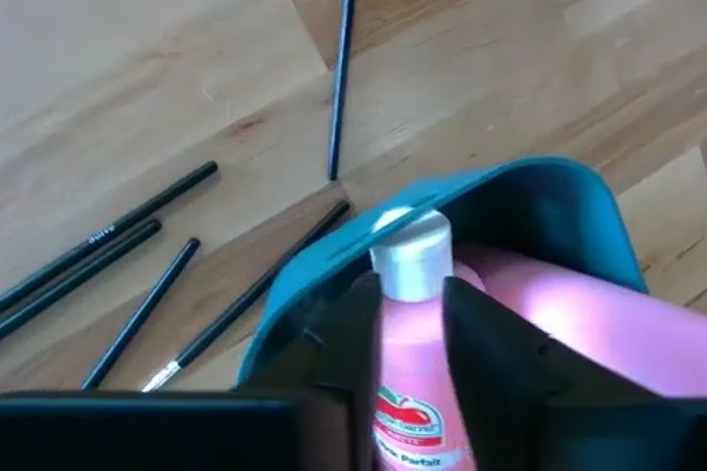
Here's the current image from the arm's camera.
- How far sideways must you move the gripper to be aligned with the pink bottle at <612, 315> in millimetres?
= 56 to the right
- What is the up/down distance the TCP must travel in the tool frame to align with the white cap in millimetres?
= 3 up
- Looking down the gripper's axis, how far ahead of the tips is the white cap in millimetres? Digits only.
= 19
